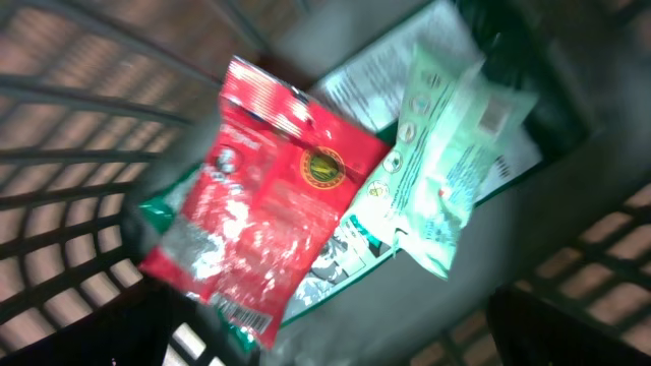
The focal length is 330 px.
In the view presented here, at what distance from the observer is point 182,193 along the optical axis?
0.24 m

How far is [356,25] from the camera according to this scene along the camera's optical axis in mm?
222

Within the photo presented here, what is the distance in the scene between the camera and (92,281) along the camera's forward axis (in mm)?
210

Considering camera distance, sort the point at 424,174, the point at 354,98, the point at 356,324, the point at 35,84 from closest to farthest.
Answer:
the point at 35,84 → the point at 424,174 → the point at 354,98 → the point at 356,324

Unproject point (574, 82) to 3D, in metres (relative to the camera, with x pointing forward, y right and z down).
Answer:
(0.221, 0.166, -0.068)

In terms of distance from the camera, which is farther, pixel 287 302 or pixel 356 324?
pixel 356 324

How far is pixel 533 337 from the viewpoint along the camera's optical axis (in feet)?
0.25

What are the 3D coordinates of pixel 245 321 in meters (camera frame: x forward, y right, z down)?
(0.224, -0.056, 0.094)

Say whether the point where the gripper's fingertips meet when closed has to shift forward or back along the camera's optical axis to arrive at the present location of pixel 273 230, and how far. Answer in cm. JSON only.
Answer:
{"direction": "forward", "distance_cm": 11.8}

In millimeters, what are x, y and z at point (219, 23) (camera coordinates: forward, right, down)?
(165, -55, -80)

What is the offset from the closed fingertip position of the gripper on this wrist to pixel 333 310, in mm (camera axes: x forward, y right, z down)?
(157, 5, 64)

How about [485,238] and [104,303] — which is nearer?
[104,303]

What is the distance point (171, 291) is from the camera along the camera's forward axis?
252 millimetres

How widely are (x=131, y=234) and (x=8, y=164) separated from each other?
11.6cm

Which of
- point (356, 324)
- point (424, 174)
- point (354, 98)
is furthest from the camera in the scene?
point (356, 324)

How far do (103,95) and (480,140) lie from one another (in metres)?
0.20

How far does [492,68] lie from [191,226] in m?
0.23

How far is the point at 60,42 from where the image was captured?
0.11m

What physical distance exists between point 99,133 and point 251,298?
0.13 m

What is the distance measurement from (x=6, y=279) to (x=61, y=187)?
5.2 cm

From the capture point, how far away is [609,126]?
0.730 ft

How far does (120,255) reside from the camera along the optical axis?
23.6 centimetres

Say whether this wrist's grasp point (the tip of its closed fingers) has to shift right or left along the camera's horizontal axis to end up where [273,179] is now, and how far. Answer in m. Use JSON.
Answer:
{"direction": "left", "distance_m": 0.034}

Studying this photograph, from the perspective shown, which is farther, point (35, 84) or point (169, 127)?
point (169, 127)

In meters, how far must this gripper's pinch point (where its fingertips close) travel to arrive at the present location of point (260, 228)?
0.12

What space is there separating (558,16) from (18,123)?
300mm

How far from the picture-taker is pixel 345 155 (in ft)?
0.70
